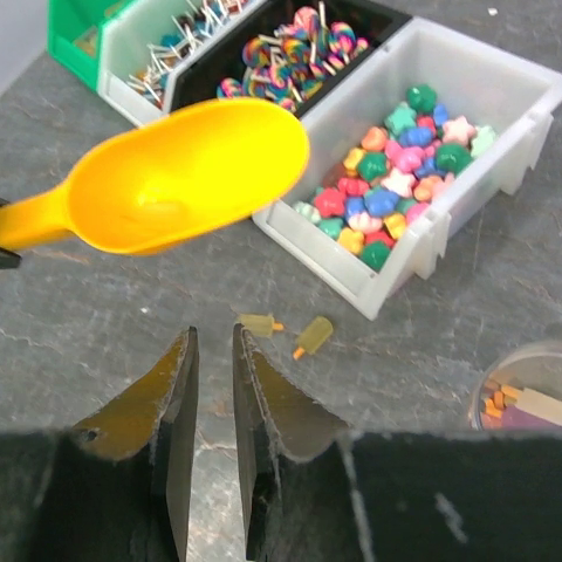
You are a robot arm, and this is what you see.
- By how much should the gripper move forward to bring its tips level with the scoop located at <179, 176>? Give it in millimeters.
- 122 mm
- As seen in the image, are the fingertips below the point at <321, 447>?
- No
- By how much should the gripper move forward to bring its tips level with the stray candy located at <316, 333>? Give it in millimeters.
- 117 mm
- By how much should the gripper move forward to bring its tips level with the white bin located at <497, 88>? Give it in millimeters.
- 234 mm
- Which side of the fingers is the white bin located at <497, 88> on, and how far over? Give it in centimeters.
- Right by 18.8 cm
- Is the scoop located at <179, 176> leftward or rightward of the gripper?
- Left
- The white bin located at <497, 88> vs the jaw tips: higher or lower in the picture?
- Higher
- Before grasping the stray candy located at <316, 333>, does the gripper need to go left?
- No
